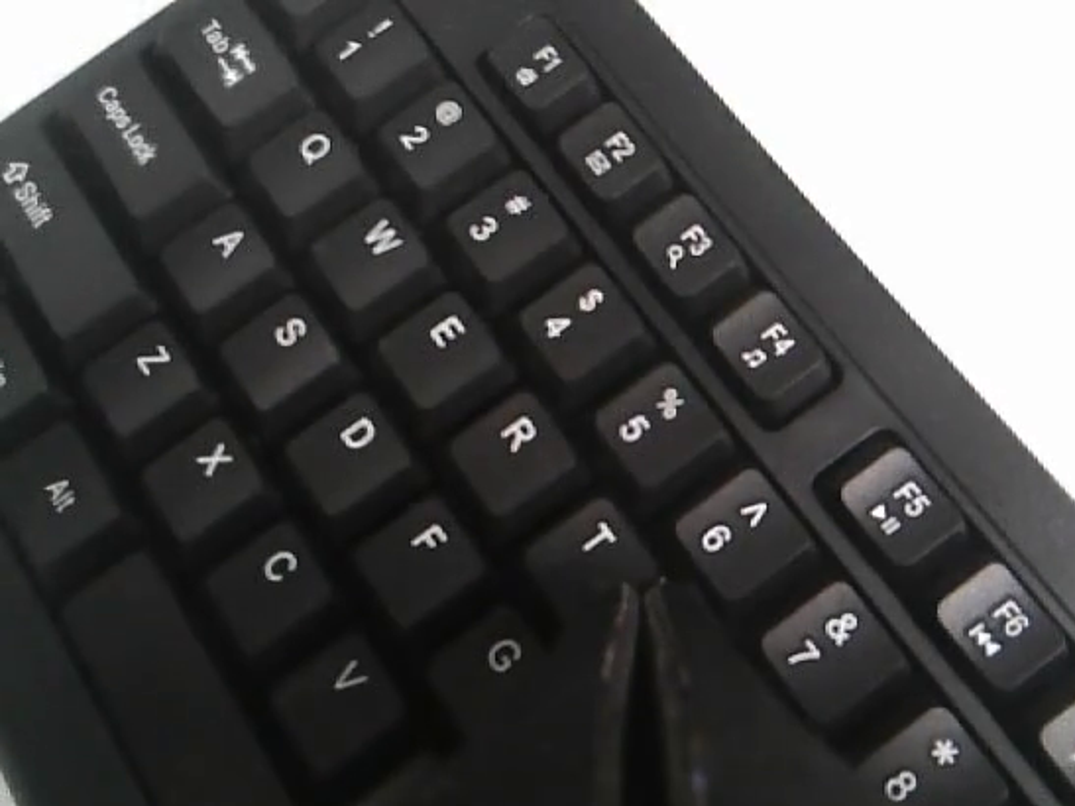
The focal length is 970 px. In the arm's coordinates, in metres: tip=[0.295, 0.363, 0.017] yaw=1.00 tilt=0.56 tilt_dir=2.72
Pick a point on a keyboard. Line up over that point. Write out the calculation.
Keyboard: at (417, 335)
Spot straight below the gripper: (643, 700)
Gap right in the image ≈ -0.034 m
Gap up in the image ≈ 0.052 m
Image right, in the arm's axes = (cos(yaw), sin(yaw)) = (cos(1.00), sin(1.00)) = (0.540, 0.841)
Image up, in the arm's axes = (-sin(yaw), cos(yaw)) = (-0.841, 0.540)
Move = gap right · image right + gap up · image up = -0.034 · (0.540, 0.841) + 0.052 · (-0.841, 0.540) = (-0.062, -0.001) m
Goal = tip + move = (0.295, 0.363) + (-0.062, -0.001) = (0.233, 0.362) m
Distance to move = √((-0.062)² + (-0.001)²) = 0.062 m
Lined up before moving (within 0.02 m)? 0.062 ≥ 0.02, so no
